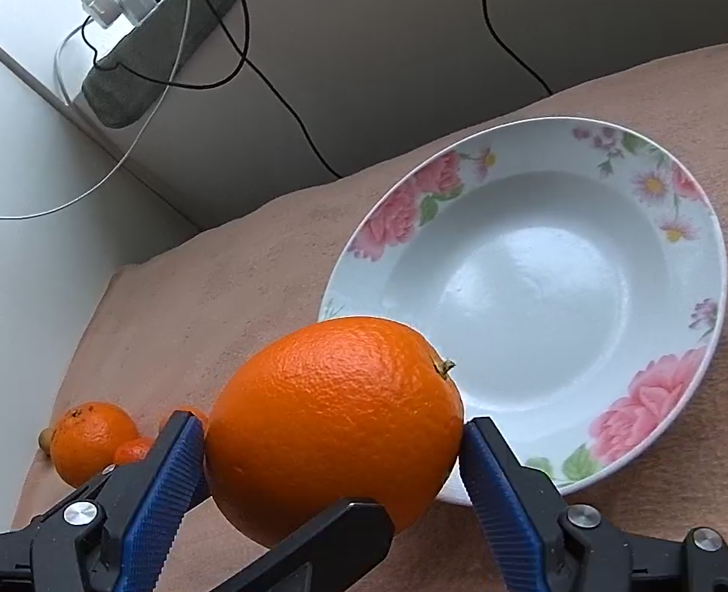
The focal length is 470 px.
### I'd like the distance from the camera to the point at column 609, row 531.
From the viewpoint of this photo, the point at column 609, row 531 is 2.7 inches away.

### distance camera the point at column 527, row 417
Relative to the camera, the point at column 527, row 417 sits at a depth of 6.5 inches.

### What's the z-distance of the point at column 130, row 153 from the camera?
The point at column 130, row 153 appears at a camera distance of 21.4 inches.

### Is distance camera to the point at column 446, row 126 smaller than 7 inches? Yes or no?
No

